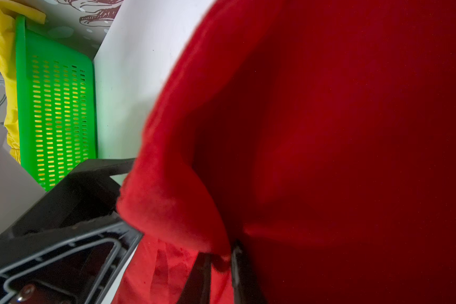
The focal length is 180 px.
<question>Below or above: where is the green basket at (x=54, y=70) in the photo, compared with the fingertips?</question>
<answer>The green basket at (x=54, y=70) appears above the fingertips in the photo.</answer>
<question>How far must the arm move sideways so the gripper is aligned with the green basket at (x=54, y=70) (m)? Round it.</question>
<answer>That's 0.27 m to the left.</answer>
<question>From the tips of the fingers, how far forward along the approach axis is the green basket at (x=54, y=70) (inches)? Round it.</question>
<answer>Approx. 10 in.</answer>
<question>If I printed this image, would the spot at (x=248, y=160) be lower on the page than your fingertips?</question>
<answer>No.</answer>
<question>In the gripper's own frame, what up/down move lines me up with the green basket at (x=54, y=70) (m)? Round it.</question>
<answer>The gripper should go 0.06 m up.</answer>
